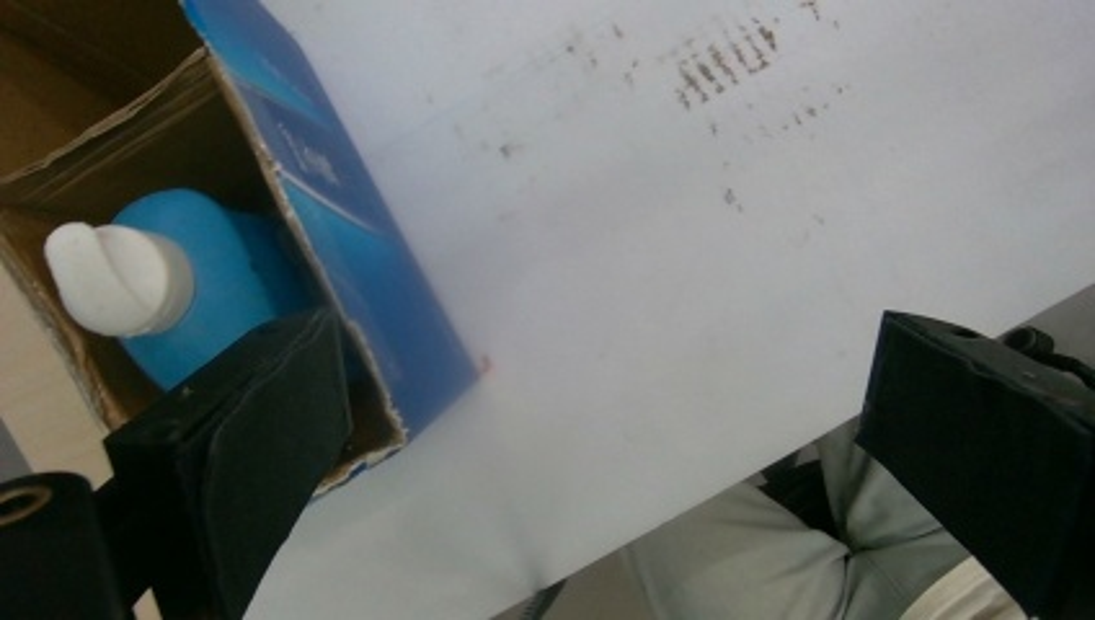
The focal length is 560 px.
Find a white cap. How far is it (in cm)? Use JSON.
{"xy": [122, 277], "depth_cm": 16.0}
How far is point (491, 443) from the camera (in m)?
0.358
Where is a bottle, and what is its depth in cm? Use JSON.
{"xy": [176, 277], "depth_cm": 17.2}
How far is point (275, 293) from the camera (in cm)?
20.6
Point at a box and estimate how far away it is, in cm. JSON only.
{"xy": [145, 117], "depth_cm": 20.1}
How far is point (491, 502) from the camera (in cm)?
35.9
